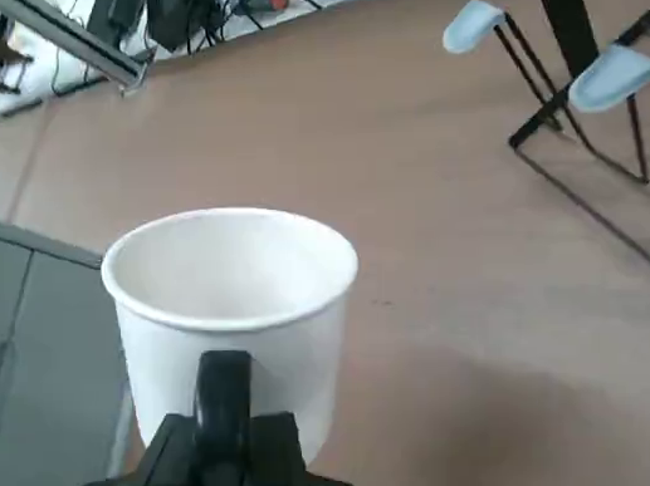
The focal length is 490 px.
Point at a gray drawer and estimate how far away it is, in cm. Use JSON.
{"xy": [50, 446], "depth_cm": 54.1}
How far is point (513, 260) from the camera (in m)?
0.34
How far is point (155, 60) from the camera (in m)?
0.85
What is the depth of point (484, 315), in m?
0.34
